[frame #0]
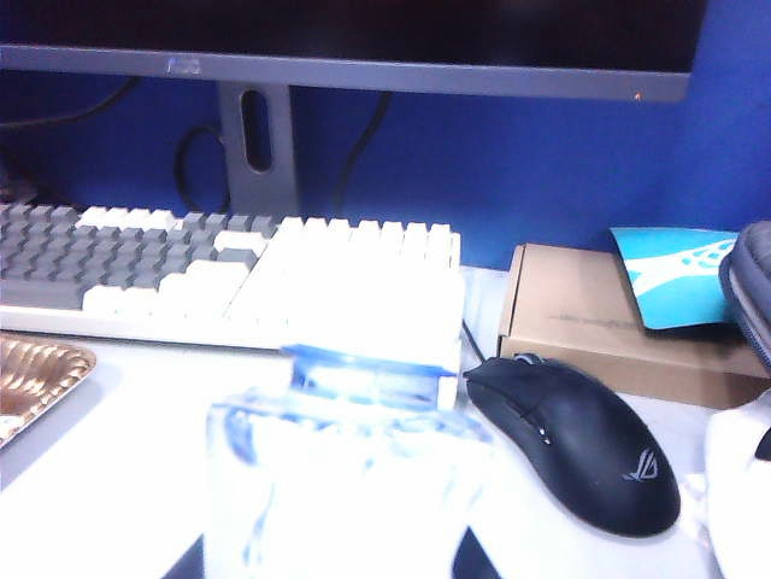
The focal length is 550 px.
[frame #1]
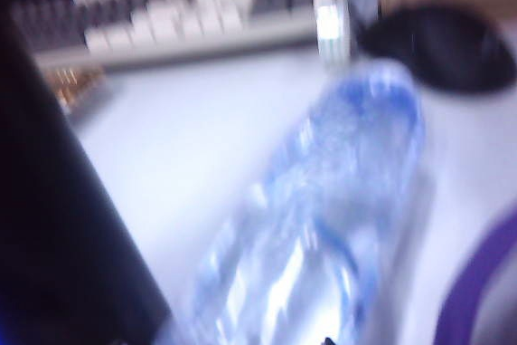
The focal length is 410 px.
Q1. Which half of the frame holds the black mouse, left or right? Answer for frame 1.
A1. right

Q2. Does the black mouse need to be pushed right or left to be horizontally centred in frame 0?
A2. left

